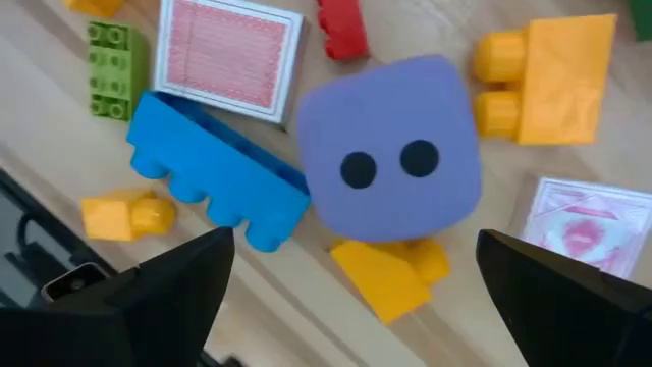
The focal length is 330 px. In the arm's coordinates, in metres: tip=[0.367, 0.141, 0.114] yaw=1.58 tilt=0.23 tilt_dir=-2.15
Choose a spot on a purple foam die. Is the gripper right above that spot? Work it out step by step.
Purple foam die: at (388, 137)
Going straight down, the gripper lands at: (369, 202)
Gap right in the image ≈ 0.008 m
Gap up in the image ≈ 0.031 m
Image right, in the arm's axes = (cos(yaw), sin(yaw)) = (cos(1.58), sin(1.58)) = (-0.009, 1.000)
Image up, in the arm's axes = (-sin(yaw), cos(yaw)) = (-1.000, -0.009)
Move = gap right × image right + gap up × image up = 0.008 × (-0.009, 1.000) + 0.031 × (-1.000, -0.009) = (-0.031, 0.008) m
Target = tip + move = (0.367, 0.141) + (-0.031, 0.008) = (0.336, 0.149) m
Distance to move = √((-0.031)² + 0.008²) = 0.032 m
Lined up (within 0.02 m)? 0.032 ≥ 0.02, so no
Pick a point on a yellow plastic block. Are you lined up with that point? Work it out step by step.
Yellow plastic block: at (546, 59)
Going straight down, the gripper lands at: (369, 202)
Gap right in the image ≈ 0.086 m
Gap up in the image ≈ 0.067 m
Image right, in the arm's axes = (cos(yaw), sin(yaw)) = (cos(1.58), sin(1.58)) = (-0.009, 1.000)
Image up, in the arm's axes = (-sin(yaw), cos(yaw)) = (-1.000, -0.009)
Move = gap right × image right + gap up × image up = 0.086 × (-0.009, 1.000) + 0.067 × (-1.000, -0.009) = (-0.068, 0.085) m
Target = tip + move = (0.367, 0.141) + (-0.068, 0.085) = (0.299, 0.226) m
Distance to move = √((-0.068)² + 0.085²) = 0.109 m
Lined up (within 0.02 m)? 0.109 ≥ 0.02, so no
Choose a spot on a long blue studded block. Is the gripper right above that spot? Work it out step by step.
Long blue studded block: at (220, 167)
Going straight down, the gripper lands at: (369, 202)
Gap right in the image ≈ -0.099 m
Gap up in the image ≈ 0.005 m
Image right, in the arm's axes = (cos(yaw), sin(yaw)) = (cos(1.58), sin(1.58)) = (-0.009, 1.000)
Image up, in the arm's axes = (-sin(yaw), cos(yaw)) = (-1.000, -0.009)
Move = gap right × image right + gap up × image up = -0.099 × (-0.009, 1.000) + 0.005 × (-1.000, -0.009) = (-0.004, -0.099) m
Target = tip + move = (0.367, 0.141) + (-0.004, -0.099) = (0.363, 0.042) m
Distance to move = √((-0.004)² + (-0.099)²) = 0.099 m
Lined up (within 0.02 m)? 0.099 ≥ 0.02, so no
